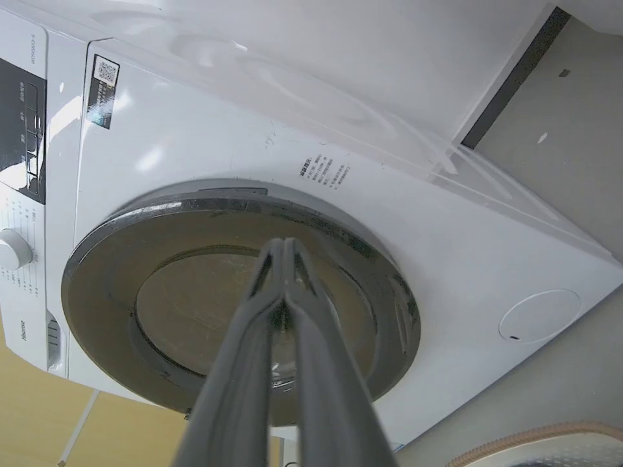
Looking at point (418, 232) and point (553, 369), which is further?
point (553, 369)

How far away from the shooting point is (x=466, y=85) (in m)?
0.792

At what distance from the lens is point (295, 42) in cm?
70.5

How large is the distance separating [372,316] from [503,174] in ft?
1.578

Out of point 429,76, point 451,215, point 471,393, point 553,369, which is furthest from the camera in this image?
point 429,76

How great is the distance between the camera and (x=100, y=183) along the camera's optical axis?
0.333 m

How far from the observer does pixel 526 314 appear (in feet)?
1.618

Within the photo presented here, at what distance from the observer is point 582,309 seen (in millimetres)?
500

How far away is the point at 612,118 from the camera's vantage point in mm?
562

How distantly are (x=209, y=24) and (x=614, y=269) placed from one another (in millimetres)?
843

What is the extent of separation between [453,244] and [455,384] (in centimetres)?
32.6

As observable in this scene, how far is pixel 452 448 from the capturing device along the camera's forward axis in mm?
623

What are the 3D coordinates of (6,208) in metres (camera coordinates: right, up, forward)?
(-0.397, 0.033, 0.366)

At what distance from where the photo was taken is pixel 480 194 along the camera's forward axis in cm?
40.8

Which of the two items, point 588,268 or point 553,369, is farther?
point 553,369

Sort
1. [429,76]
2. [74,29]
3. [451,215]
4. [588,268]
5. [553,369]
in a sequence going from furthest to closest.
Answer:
[429,76]
[553,369]
[588,268]
[451,215]
[74,29]

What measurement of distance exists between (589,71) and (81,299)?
37.09 inches

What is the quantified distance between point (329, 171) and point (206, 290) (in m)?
0.267

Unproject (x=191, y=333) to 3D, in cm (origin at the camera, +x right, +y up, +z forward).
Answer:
(-20.4, -17.0, 52.2)

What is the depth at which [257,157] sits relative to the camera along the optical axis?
32.5cm

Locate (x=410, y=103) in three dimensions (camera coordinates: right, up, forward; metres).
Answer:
(0.242, 0.321, 0.804)

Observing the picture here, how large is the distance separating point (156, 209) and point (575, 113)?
0.756 meters

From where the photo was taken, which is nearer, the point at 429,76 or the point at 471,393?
the point at 471,393
